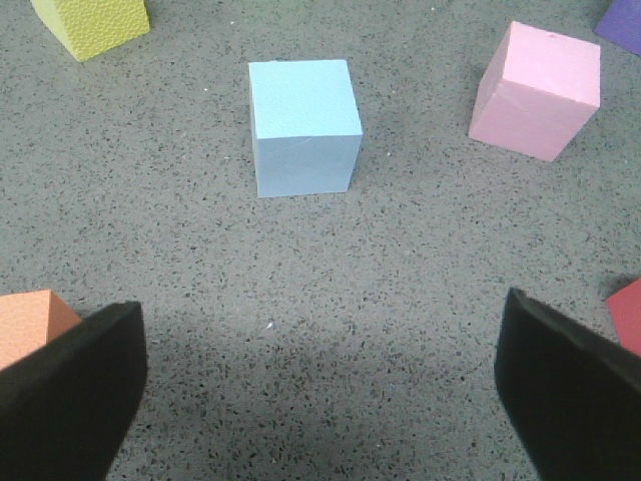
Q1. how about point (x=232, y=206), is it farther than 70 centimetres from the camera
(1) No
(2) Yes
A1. 1

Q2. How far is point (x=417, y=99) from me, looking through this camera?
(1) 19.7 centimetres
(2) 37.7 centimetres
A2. 2

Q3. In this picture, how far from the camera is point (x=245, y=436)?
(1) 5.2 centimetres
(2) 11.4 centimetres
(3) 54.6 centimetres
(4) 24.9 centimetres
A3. 4

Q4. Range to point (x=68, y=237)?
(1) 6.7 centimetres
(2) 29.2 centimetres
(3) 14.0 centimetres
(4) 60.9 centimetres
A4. 2

